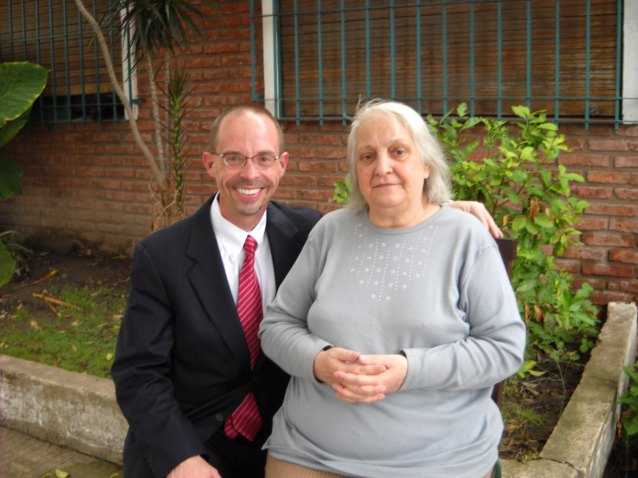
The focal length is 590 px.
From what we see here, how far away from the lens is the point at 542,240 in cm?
288

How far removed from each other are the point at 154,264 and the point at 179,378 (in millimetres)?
436

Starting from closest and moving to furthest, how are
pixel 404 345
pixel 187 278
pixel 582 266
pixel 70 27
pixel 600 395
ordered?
1. pixel 404 345
2. pixel 187 278
3. pixel 600 395
4. pixel 582 266
5. pixel 70 27

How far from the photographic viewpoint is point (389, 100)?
15.6ft

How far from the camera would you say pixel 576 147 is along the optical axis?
4.05 metres

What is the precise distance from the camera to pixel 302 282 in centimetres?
200

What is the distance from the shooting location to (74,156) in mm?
6320

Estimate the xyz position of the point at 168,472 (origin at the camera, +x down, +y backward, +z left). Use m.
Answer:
(0.77, -1.94, 0.50)

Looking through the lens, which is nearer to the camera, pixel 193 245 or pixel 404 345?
pixel 404 345

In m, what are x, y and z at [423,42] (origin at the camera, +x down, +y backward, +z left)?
(-1.52, -4.54, -0.81)

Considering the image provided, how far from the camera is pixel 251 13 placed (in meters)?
4.90

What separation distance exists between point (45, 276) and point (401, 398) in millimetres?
4816

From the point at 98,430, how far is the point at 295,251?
175 centimetres

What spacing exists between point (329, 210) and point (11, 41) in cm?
426

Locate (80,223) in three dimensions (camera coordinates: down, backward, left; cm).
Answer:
(-18, -645, 262)

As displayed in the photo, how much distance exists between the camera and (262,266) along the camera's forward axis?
7.57 ft

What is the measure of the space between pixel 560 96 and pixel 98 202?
461 centimetres

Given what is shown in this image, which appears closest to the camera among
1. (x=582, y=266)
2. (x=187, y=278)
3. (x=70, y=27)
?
(x=187, y=278)

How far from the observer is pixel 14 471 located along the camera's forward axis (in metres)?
3.16

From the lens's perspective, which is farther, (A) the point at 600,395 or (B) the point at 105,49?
(B) the point at 105,49

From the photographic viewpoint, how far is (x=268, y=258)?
2.33m

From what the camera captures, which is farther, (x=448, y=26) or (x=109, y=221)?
(x=109, y=221)

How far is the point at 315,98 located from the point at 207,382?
10.7 feet
